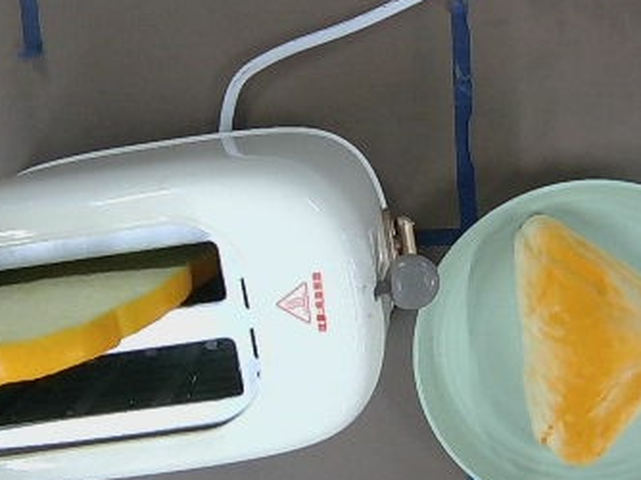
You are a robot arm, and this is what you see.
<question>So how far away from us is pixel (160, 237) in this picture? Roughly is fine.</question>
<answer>Roughly 37cm</answer>
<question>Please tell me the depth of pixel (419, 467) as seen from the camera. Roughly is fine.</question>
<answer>Roughly 54cm</answer>
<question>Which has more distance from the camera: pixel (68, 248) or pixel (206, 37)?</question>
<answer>Pixel (206, 37)</answer>
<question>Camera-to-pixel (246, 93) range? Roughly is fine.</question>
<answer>Roughly 50cm</answer>
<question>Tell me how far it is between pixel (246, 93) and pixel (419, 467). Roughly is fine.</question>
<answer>Roughly 25cm</answer>
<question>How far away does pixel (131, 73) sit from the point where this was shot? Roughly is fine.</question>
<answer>Roughly 51cm</answer>
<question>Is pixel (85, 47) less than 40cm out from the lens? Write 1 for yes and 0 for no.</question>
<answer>0</answer>
